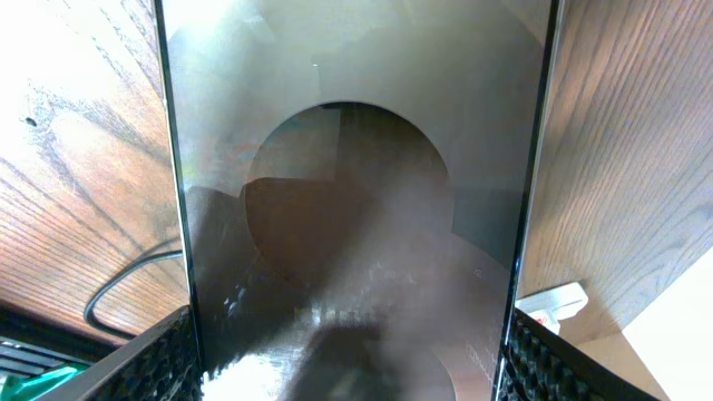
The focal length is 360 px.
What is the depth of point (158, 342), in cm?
7.2
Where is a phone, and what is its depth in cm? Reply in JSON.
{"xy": [354, 105], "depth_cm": 7.3}
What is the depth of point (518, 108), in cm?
7.2
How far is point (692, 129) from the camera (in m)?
0.293
